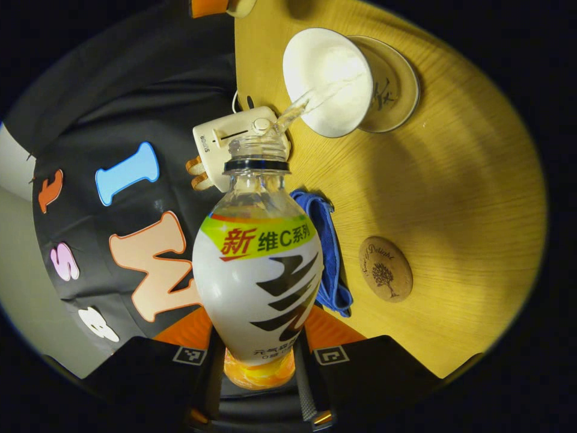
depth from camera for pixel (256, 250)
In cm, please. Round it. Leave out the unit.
7
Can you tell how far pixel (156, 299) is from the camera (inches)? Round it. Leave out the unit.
24
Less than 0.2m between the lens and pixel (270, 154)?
yes
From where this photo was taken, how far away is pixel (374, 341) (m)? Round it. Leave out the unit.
0.07
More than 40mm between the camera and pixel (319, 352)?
yes
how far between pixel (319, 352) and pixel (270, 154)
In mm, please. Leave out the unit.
112
